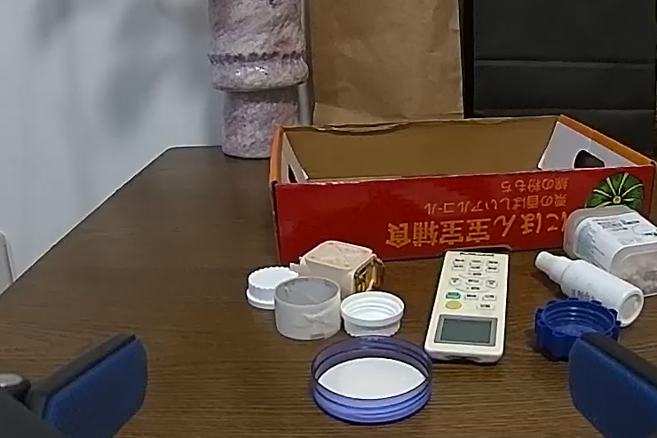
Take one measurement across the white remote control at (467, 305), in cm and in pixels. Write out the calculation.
True size ≈ 4.7 cm
Edge pixels: (434, 304), (505, 308)
Size in the image = sqrt((505 - 434)^2 + (308 - 304)^2) = 71 px
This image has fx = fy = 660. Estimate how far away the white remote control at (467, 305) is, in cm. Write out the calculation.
Distance = focal length * true size / size in the image = 660 * 4.7 / 71 = 43.7 cm
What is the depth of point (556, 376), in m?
0.37
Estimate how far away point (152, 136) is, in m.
1.00
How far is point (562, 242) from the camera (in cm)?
55.4
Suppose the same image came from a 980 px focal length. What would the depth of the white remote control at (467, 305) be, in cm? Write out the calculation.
Distance = focal length * true size / size in the image = 980 * 4.7 / 71 = 64.9 cm
